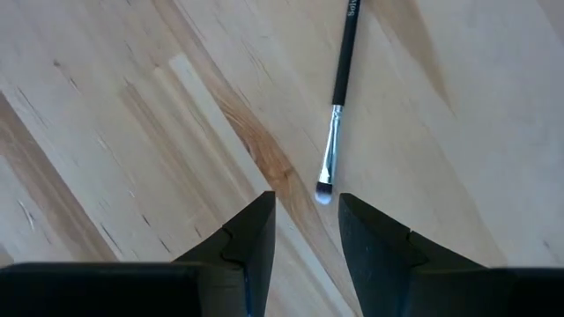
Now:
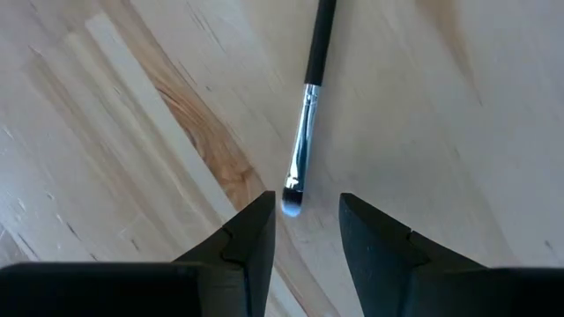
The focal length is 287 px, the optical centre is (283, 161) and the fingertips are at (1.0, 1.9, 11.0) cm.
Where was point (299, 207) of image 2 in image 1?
[329, 197]
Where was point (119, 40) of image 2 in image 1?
[193, 73]
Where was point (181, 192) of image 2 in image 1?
[237, 188]
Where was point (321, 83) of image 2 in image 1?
[344, 104]
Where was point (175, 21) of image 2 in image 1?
[236, 60]
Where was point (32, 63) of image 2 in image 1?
[125, 90]
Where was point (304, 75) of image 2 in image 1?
[331, 99]
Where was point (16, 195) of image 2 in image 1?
[102, 193]
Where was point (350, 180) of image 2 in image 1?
[367, 178]
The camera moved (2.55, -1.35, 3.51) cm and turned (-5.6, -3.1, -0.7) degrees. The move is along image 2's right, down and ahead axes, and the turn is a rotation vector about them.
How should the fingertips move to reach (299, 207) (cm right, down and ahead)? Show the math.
In image 1: (329, 197)
Lens distortion: small
Corrected for the turn = (329, 197) rotated by (5.6, 3.1, 0.7) degrees = (344, 170)
Shift in x = 344 - 299 = 45 px
Pixels from centre = 344 - 283 = 61 px
Depth = (focal length * move right - pixels from centre * move ahead) / shift = (287 * 2.55 - 61 * 3.51) / 45 = (731.85 - 214.11) / 45 = 517.74 / 45 = 11.5 cm
Right of the camera = (x - centre x) * depth / focal length = (299 - 283) * 11.5 / 287 = 0.6 cm
Down from the camera = (y - centre y) * depth / focal length = (207 - 161) * 11.5 / 287 = 1.8 cm
From the fingertips = (right, down, depth) - fingertips = (0.6, 1.8, 11.5) - (1.0, 1.9, 11.0) = (-0.4, -0.1, 0.5) cm
Between the fingers? maybe
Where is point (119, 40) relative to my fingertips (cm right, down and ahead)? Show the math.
In image 1: (193, 73)
Lens distortion: small
Corrected for the turn = (193, 73) rotated by (5.6, 3.1, 0.7) degrees = (208, 42)
Shift in x = 208 - 119 = 89 px
Pixels from centre = 208 - 283 = -75 px
Depth = (focal length * move right - pixels from centre * move ahead) / shift = (287 * 2.55 - (-75) * 3.51) / 89 = (731.85 - (-263.25)) / 89 = 995.1 / 89 = 11.2 cm
Right of the camera = (x - centre x) * depth / focal length = (119 - 283) * 11.2 / 287 = -6.4 cm
Down from the camera = (y - centre y) * depth / focal length = (40 - 161) * 11.2 / 287 = -4.7 cm
From the fingertips = (right, down, depth) - fingertips = (-6.4, -4.7, 11.2) - (1.0, 1.9, 11.0) = (-7.4, -6.6, 0.2) cm
Between the fingers? no
